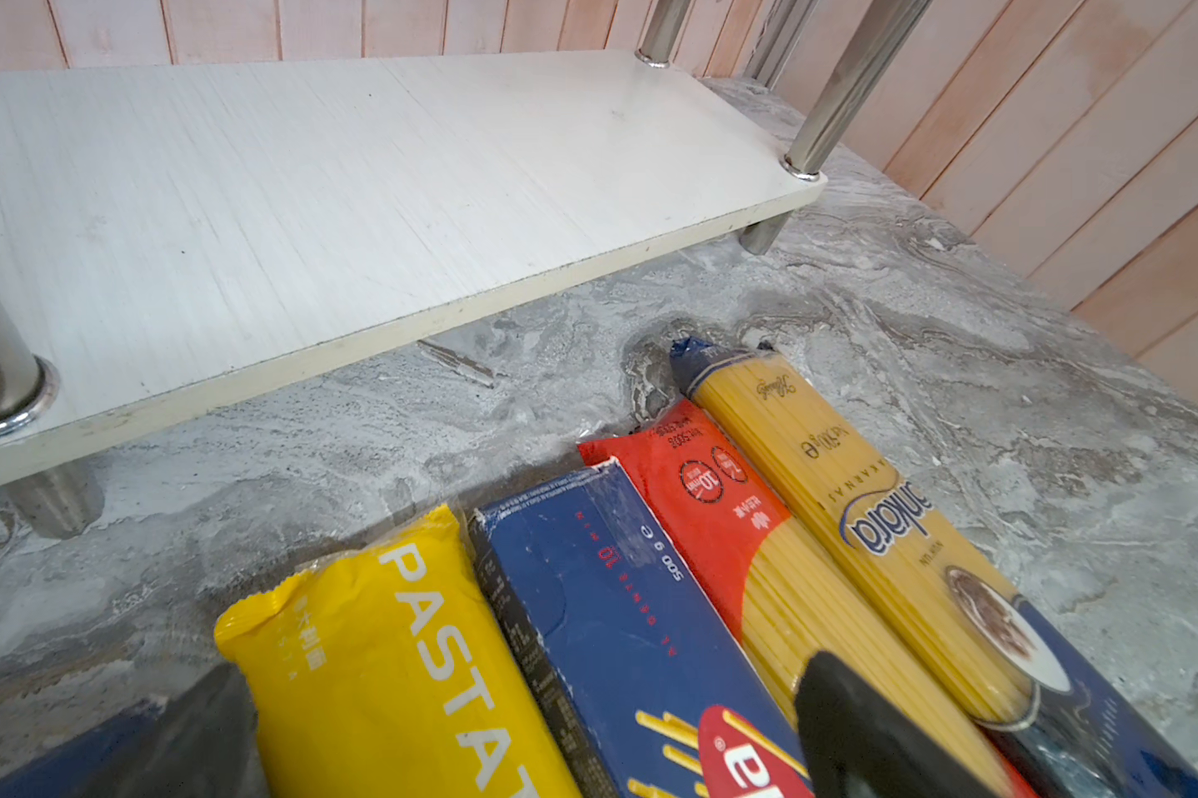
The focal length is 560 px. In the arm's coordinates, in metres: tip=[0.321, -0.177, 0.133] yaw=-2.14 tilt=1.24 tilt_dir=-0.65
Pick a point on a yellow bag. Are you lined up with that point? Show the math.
Yellow bag: at (423, 701)
Going straight down, the gripper lands at: (451, 792)
Gap right in the picture ≈ -0.010 m
Gap up in the picture ≈ 0.022 m
Picture right, in the arm's axes = (cos(yaw), sin(yaw)) = (cos(-2.14), sin(-2.14)) = (-0.539, -0.842)
Picture up, in the arm's axes = (-sin(yaw), cos(yaw)) = (0.842, -0.539)
Move = gap right × picture right + gap up × picture up = -0.010 × (-0.539, -0.842) + 0.022 × (0.842, -0.539) = (0.024, -0.003) m
New position = tip + move = (0.321, -0.177) + (0.024, -0.003) = (0.345, -0.180) m
Distance to move = √(0.024² + (-0.003)²) = 0.024 m
Lined up (within 0.02 m)? 0.024 ≥ 0.02, so no
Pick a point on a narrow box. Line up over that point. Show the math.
Narrow box: at (612, 633)
Going straight down, the gripper lands at: (451, 792)
Gap right in the picture ≈ 0.050 m
Gap up in the picture ≈ 0.041 m
Picture right, in the arm's axes = (cos(yaw), sin(yaw)) = (cos(-2.14), sin(-2.14)) = (-0.539, -0.842)
Picture up, in the arm's axes = (-sin(yaw), cos(yaw)) = (0.842, -0.539)
Move = gap right × picture right + gap up × picture up = 0.050 × (-0.539, -0.842) + 0.041 × (0.842, -0.539) = (0.008, -0.064) m
New position = tip + move = (0.321, -0.177) + (0.008, -0.064) = (0.329, -0.241) m
Distance to move = √(0.008² + (-0.064)²) = 0.064 m
Lined up before moving (within 0.02 m)? 0.064 ≥ 0.02, so no
